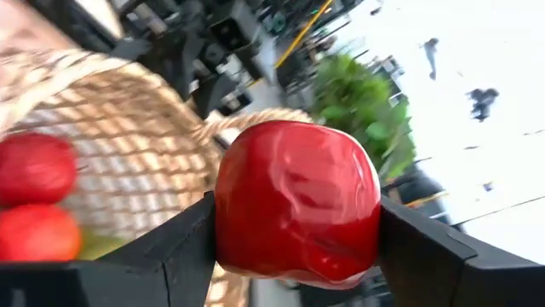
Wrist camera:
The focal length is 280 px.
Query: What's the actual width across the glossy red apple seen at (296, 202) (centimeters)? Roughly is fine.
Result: about 5 centimeters
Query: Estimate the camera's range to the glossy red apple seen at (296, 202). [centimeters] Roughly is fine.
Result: about 8 centimeters
